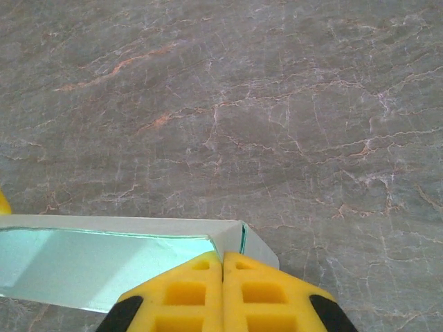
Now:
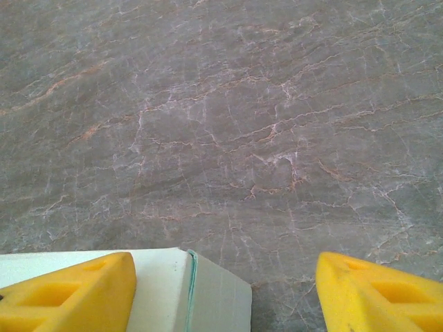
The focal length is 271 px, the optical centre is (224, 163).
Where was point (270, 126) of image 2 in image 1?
[364, 142]
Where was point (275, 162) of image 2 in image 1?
[367, 183]
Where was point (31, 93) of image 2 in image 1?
[97, 70]
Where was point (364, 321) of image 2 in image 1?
on the gripper
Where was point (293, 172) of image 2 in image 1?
[388, 196]
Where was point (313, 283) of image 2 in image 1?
[407, 319]
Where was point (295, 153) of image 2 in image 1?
[392, 175]
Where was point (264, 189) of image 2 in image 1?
[354, 210]
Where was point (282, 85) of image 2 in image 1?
[379, 95]
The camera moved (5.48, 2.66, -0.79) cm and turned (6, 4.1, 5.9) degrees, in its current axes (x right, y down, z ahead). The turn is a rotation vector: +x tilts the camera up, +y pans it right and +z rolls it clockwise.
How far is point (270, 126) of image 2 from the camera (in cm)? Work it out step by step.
In image 1: (364, 142)
Lens distortion: small
Corrected for the turn = (364, 142) rotated by (-6, -4.1, -5.9) degrees = (338, 158)
Shift in x = 338 - 270 = 68 px
Pixels from centre = 338 - 224 = 114 px
Depth = (focal length * move right - pixels from centre * move ahead) / shift = (271 * 5.48 - 114 * (-0.79)) / 68 = (1485.08 - (-90.06)) / 68 = 1575.14 / 68 = 23.2 cm
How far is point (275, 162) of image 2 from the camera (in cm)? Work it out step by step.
In image 1: (367, 183)
Lens distortion: small
Corrected for the turn = (367, 183) rotated by (-6, -4.1, -5.9) degrees = (347, 197)
Shift in x = 347 - 275 = 72 px
Pixels from centre = 347 - 224 = 123 px
Depth = (focal length * move right - pixels from centre * move ahead) / shift = (271 * 5.48 - 123 * (-0.79)) / 72 = (1485.08 - (-97.17)) / 72 = 1582.25 / 72 = 22.0 cm
